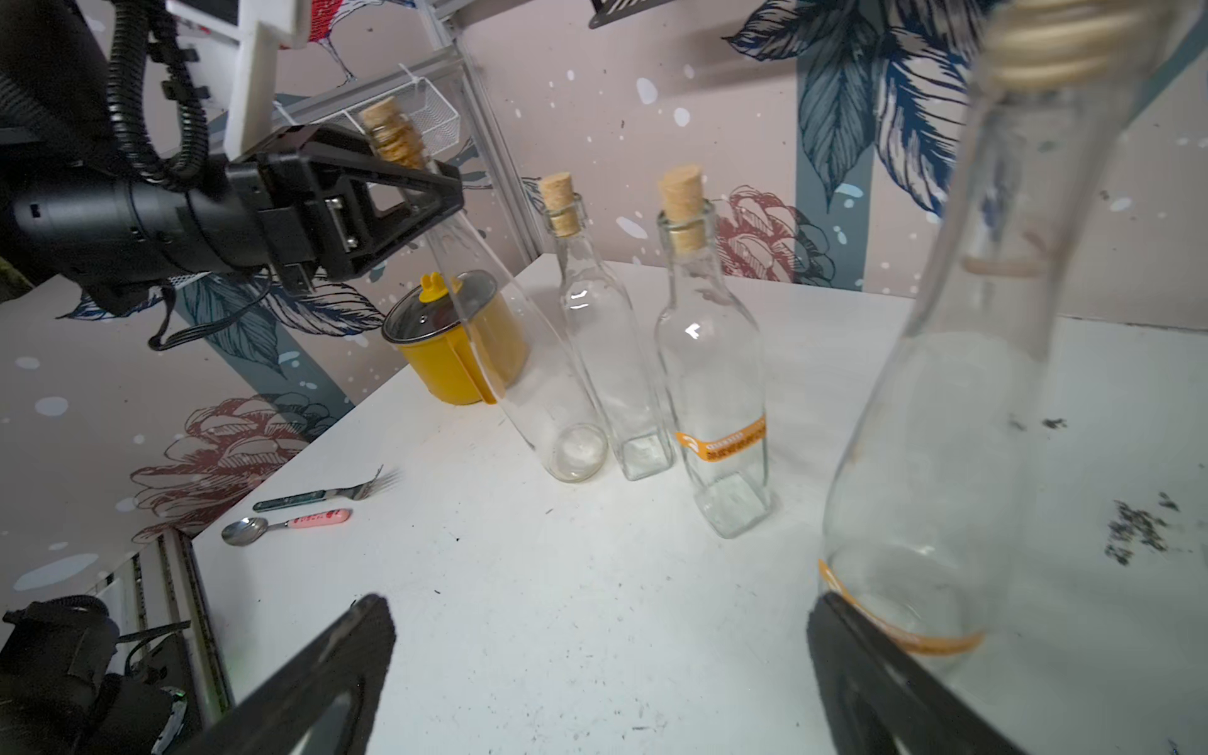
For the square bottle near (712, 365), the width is 65 mm.
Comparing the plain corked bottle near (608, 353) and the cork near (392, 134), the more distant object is the plain corked bottle.
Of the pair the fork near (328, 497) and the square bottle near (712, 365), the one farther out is the fork.
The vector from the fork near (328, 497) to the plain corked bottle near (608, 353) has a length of 440 mm.
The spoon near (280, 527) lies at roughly 532 mm from the camera.
